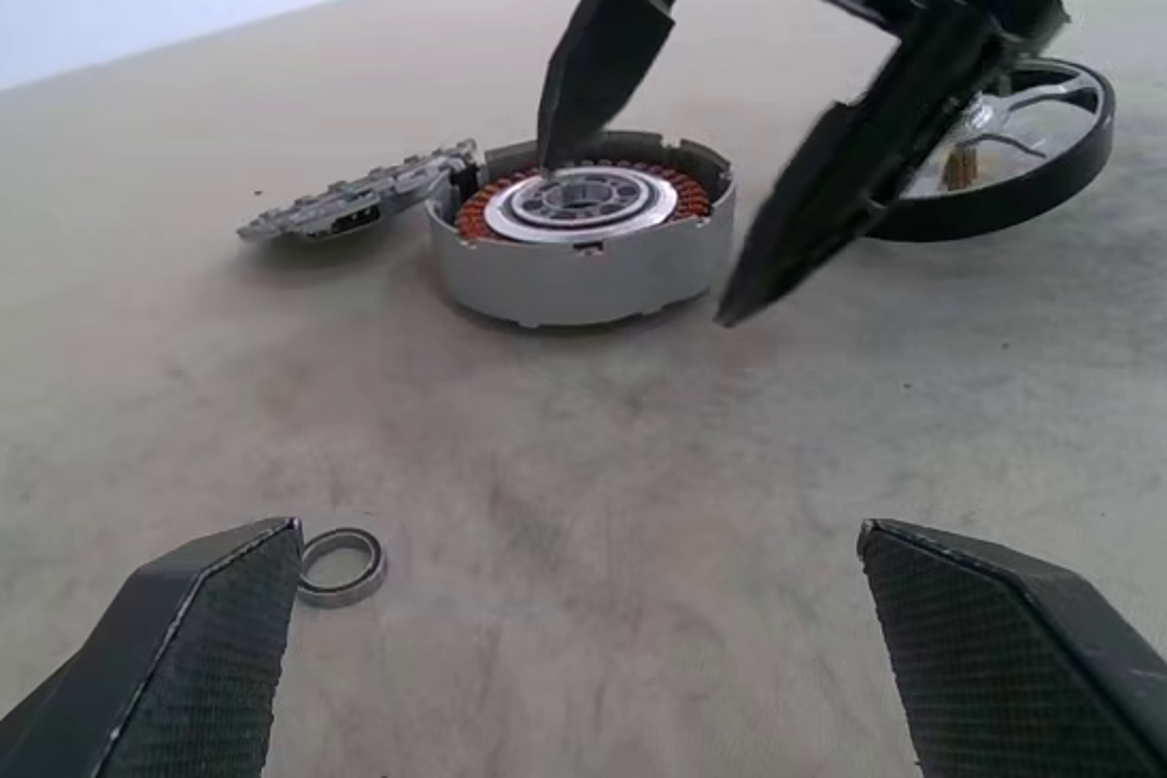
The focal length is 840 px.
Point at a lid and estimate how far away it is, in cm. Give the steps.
Position in the image: (347, 194)
Edges: (257, 242), (474, 155)
Size in the image = √((474 - 257)² + (242 - 155)²) = 234 px
True size ≈ 8.0 cm
Depth = focal length · true size / size in the image = 840 · 8.0 / 234 = 28.7 cm
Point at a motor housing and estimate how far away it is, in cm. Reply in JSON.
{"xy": [581, 228], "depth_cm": 23.2}
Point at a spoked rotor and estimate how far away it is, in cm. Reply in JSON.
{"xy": [1027, 145], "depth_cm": 23.4}
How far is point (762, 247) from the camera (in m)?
0.191
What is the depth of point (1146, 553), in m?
0.150
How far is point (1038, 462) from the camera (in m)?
0.170
